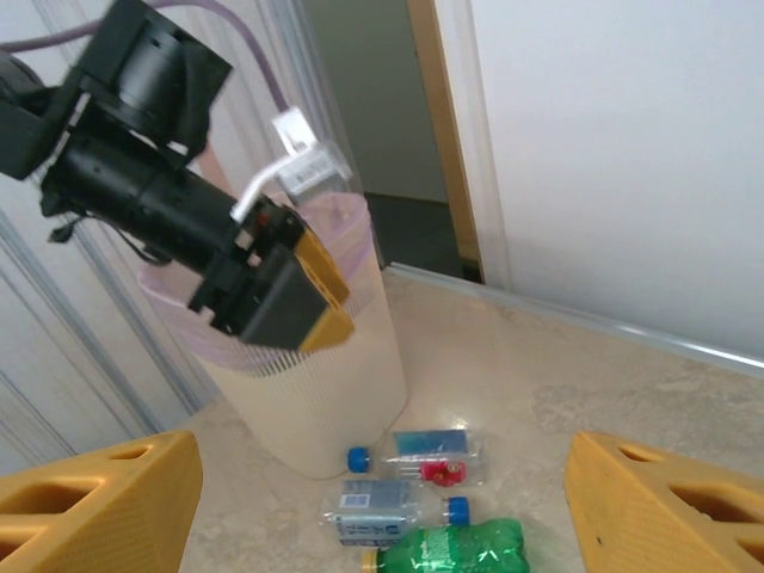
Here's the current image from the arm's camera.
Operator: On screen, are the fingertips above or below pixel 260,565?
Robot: above
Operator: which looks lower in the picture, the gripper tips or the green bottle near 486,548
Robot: the green bottle near 486,548
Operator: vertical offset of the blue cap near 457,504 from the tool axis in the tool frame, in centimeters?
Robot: 35.3 centimeters down
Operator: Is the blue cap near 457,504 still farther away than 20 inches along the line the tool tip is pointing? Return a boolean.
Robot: false
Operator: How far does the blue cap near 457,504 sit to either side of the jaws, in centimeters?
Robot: 7.8 centimeters right
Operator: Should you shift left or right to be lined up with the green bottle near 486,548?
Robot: right
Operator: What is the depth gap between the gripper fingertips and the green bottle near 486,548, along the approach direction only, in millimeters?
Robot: about 208 millimeters
